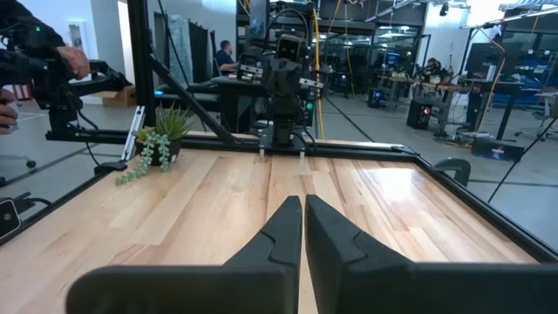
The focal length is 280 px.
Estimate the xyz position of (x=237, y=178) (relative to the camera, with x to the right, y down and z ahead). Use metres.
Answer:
(-0.083, 0.041, 0.600)

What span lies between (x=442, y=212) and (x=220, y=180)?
1.410 feet

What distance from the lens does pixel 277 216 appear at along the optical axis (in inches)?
3.29

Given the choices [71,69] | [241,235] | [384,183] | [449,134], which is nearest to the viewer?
[241,235]

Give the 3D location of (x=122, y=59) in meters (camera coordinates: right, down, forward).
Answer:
(-3.079, -1.983, 5.597)

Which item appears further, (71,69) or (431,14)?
(431,14)

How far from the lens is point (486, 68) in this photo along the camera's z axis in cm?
424.4

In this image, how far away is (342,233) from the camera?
0.07m

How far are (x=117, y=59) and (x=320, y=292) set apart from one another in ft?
21.61

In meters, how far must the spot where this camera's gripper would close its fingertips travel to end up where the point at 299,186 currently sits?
0.47

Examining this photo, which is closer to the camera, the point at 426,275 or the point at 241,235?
the point at 426,275

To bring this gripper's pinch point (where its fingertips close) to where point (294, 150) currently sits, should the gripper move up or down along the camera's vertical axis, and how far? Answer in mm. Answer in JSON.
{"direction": "up", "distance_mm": 41}

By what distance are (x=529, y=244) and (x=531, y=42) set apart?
21.057 ft

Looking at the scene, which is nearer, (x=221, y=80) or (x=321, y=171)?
(x=321, y=171)

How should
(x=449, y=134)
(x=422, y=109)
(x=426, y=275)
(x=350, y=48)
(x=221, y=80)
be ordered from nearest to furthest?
(x=426, y=275) → (x=221, y=80) → (x=449, y=134) → (x=422, y=109) → (x=350, y=48)

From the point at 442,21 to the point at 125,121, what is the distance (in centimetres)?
583.4

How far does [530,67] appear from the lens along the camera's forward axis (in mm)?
4941

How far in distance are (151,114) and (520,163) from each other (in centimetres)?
458.9

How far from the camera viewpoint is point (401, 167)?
72.7 cm

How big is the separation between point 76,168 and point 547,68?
7.20 metres

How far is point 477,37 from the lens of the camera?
4.90 meters

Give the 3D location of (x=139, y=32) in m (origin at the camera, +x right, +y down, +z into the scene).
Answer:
(-0.326, -0.300, 0.665)

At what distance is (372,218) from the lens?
0.48 m

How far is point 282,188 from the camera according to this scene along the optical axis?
567 millimetres

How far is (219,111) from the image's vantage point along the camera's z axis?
4.138 feet

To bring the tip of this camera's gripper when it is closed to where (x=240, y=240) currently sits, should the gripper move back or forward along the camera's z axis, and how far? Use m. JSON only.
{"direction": "forward", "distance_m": 0.289}

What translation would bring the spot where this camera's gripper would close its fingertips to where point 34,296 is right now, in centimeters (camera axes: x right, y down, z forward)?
(-26.0, 12.4, 17.9)
